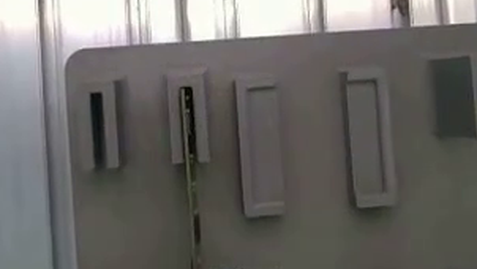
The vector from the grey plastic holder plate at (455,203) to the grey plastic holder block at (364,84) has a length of 2.7 inches.
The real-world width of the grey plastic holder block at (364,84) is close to 0.7 inches.
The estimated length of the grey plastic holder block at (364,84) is 2.3 inches.
